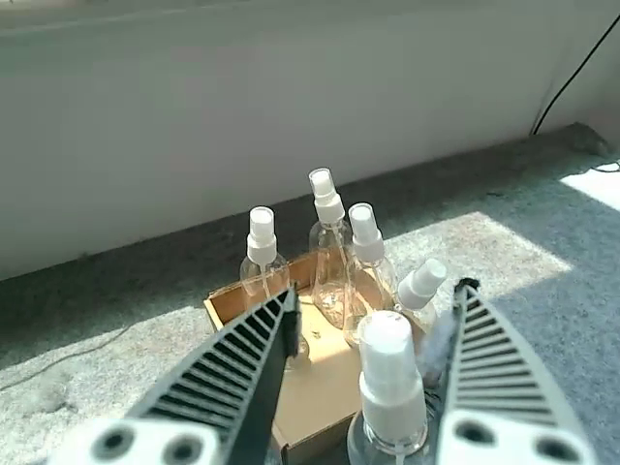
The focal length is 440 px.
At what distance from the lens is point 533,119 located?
0.666 m

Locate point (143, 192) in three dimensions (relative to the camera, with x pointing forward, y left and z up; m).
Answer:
(0.475, 0.180, 0.043)

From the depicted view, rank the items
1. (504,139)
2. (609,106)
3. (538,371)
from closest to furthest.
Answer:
(538,371) → (504,139) → (609,106)

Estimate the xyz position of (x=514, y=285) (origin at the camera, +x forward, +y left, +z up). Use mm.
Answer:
(453, -212, -55)

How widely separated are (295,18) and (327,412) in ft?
1.188

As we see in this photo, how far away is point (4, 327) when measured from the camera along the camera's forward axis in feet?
1.378

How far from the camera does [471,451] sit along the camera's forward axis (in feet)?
0.227

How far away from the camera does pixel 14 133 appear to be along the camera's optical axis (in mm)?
388

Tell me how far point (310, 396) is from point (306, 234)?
20.0 cm

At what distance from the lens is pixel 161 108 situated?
1.407ft

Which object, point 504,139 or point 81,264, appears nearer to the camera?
point 81,264

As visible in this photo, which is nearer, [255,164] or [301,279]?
[301,279]

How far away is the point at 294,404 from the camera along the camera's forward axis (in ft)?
1.181

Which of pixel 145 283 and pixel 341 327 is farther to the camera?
pixel 145 283

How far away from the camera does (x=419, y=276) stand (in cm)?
28.5

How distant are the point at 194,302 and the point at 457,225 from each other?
31.6cm

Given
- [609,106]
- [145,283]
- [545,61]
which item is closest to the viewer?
[145,283]

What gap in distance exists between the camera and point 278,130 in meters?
0.496

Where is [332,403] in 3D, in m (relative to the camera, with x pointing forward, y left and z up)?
(0.360, -0.019, -0.141)

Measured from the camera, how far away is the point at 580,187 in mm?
580

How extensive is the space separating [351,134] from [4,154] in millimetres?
362

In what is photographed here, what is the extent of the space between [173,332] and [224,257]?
0.105m

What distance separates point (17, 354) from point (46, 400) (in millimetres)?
64
